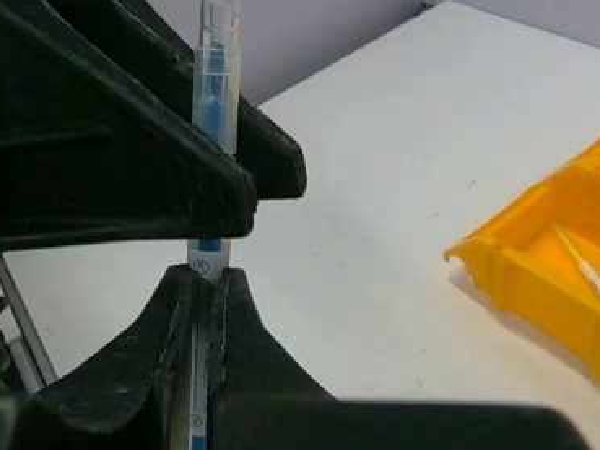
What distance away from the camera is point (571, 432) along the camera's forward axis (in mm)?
36

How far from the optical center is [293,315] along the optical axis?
57.2 cm

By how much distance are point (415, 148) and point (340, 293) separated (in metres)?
0.21

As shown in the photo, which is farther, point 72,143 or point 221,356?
point 72,143

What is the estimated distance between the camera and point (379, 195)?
0.66m

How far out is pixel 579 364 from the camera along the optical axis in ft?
1.62

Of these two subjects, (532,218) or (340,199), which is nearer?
(532,218)

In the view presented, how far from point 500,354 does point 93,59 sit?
1.471 ft

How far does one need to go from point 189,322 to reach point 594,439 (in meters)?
0.43

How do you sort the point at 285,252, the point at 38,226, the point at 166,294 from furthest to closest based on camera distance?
the point at 285,252 > the point at 38,226 > the point at 166,294

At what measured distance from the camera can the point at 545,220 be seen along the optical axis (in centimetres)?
57.7

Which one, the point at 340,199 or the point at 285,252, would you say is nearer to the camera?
the point at 285,252

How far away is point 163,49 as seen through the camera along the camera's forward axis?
0.15 metres

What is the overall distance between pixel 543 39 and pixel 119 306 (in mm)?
596

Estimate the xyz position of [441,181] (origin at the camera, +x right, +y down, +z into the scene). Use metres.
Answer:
(0.141, -0.045, 0.660)

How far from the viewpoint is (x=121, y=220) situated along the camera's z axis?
0.14 m

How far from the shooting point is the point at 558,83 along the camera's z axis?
0.74 m

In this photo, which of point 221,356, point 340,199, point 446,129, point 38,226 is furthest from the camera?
point 446,129

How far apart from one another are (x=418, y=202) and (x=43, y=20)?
54.2 cm

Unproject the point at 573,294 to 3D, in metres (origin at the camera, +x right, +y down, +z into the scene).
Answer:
(0.181, 0.046, 0.447)

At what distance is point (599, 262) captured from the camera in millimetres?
553

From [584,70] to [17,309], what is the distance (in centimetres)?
67.3

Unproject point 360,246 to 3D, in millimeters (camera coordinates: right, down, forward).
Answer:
(56, 20, 617)
